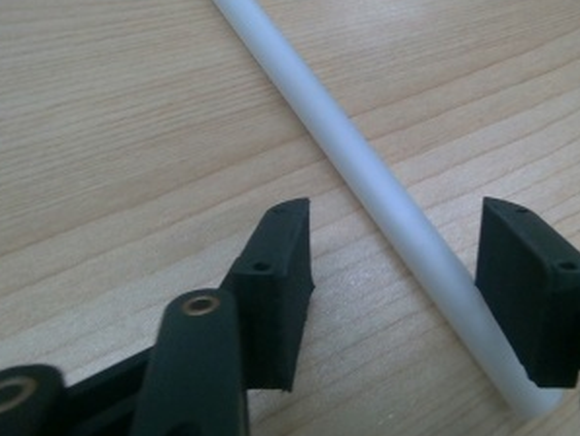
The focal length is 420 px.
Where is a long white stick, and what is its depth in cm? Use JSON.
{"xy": [436, 267], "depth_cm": 11.5}
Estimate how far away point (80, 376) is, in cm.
10.5
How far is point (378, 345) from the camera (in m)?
0.11
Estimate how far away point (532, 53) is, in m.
0.16
